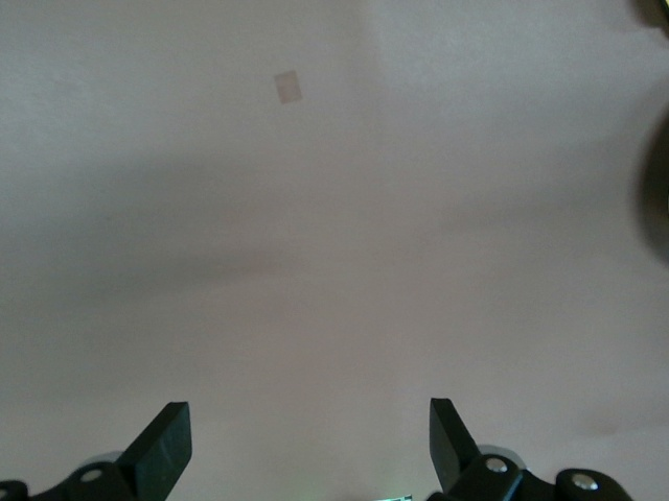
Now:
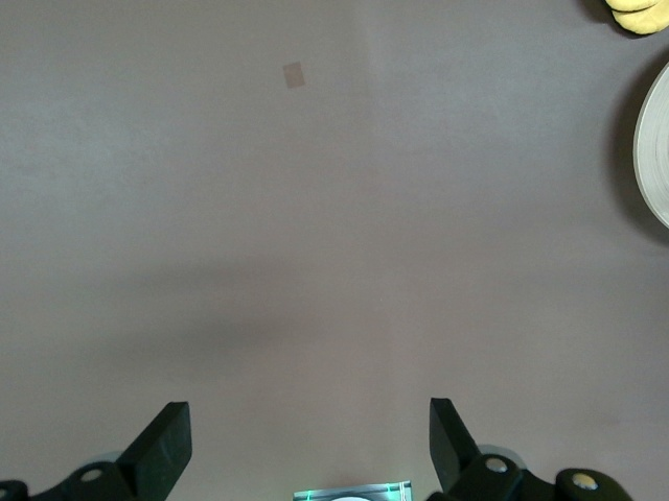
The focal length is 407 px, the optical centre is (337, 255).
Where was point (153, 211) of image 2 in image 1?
[122, 249]
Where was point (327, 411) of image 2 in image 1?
[328, 440]
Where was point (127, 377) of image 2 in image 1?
[108, 421]
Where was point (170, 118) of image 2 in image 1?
[134, 140]
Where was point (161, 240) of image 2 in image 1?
[135, 281]
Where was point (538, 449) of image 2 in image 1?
[534, 458]
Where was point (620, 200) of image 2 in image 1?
[643, 226]
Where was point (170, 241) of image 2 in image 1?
[146, 282]
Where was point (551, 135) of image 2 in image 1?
[581, 158]
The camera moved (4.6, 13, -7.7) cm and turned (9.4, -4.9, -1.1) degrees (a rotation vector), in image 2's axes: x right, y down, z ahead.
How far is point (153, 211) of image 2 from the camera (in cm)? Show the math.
In image 1: (122, 249)
Lens distortion: small
Corrected for the turn = (122, 249) rotated by (-9.4, 4.9, 1.1) degrees = (162, 311)
Shift in y = 311 - 211 = 100 px
Pixels from centre = 311 - 255 = 56 px
Depth = (focal length * move down - pixels from centre * move ahead) / shift = (407 * 13 - 56 * (-7.7)) / 100 = (5291 - (-431.2)) / 100 = 5722.2 / 100 = 57.2 cm
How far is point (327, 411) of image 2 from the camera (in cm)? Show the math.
In image 1: (328, 440)
Lens distortion: small
Corrected for the turn = (328, 440) rotated by (-9.4, 4.9, 1.1) degrees = (359, 528)
Shift in y = 528 - 411 = 117 px
Pixels from centre = 528 - 255 = 273 px
Depth = (focal length * move down - pixels from centre * move ahead) / shift = (407 * 13 - 273 * (-7.7)) / 117 = (5291 - (-2102.1)) / 117 = 7393.1 / 117 = 63.2 cm
